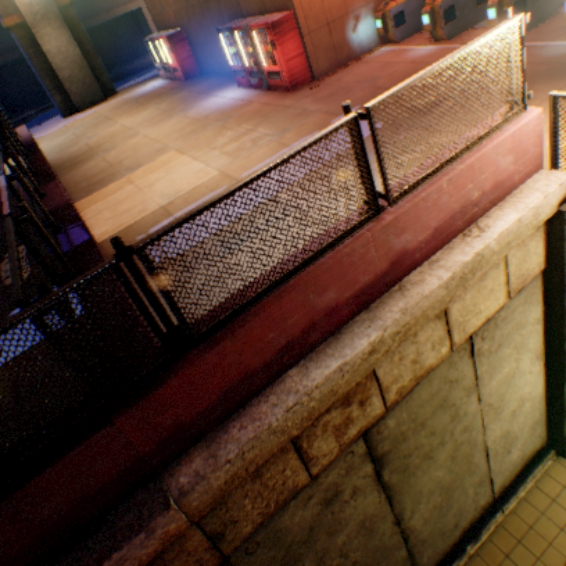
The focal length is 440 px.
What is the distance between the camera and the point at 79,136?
17.0 metres

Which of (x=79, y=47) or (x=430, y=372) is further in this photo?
(x=79, y=47)

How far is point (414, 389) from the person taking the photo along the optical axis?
6059 mm

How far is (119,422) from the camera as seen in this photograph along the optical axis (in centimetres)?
396

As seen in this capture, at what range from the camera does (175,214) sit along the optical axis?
8720 mm

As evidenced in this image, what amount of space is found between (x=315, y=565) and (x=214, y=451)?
3.05 metres

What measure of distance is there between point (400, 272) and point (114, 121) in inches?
625

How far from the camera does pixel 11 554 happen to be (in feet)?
12.9

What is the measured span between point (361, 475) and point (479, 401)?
2.38m

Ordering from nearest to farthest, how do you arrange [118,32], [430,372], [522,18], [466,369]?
[522,18], [430,372], [466,369], [118,32]

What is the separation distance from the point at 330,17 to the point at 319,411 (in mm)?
11495

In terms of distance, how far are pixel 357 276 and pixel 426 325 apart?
4.29 ft

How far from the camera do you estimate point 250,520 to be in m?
5.17

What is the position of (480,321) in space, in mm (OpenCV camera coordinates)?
(2668, 470, 6265)

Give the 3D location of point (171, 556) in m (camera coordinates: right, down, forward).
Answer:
(-1.10, 2.62, 4.70)

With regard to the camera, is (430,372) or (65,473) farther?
(430,372)

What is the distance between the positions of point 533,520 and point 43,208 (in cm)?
1029

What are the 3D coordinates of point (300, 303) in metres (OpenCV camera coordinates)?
(0.17, 0.18, 4.56)

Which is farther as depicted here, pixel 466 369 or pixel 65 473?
pixel 466 369

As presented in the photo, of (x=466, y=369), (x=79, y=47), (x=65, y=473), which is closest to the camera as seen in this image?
(x=65, y=473)

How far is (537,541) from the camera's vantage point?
343 inches

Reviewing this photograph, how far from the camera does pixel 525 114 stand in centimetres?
551

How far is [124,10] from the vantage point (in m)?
29.5
